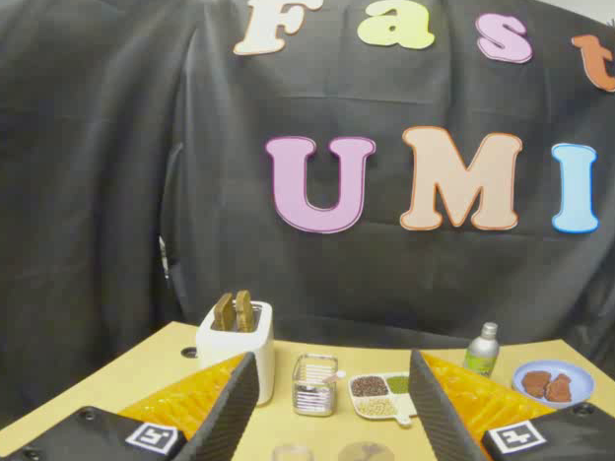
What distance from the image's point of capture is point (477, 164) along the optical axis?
0.779m

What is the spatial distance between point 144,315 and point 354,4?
4.131ft

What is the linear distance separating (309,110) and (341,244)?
0.435 meters

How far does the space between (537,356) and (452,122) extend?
2.490 ft

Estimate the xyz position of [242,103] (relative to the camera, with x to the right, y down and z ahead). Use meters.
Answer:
(-0.198, -0.421, 0.868)

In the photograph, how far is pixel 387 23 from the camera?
2.570 feet

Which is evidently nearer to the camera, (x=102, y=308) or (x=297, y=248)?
(x=102, y=308)

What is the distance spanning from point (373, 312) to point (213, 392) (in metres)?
0.815

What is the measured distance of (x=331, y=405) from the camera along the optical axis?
47.0 cm

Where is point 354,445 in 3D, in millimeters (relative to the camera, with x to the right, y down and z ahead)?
(60, 386, 393)

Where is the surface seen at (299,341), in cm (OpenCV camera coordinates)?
(-3.2, 37.7, 91.0)

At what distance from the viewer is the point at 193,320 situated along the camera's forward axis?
37.37 inches

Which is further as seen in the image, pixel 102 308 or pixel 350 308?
pixel 350 308

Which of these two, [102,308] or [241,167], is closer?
[102,308]

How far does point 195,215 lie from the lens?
0.892 metres

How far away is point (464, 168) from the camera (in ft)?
2.580

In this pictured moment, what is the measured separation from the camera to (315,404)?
18.46 inches

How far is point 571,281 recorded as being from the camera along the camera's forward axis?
719 millimetres

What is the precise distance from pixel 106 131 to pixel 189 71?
0.366m

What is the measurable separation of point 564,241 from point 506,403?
94.4 cm

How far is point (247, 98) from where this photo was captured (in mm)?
868
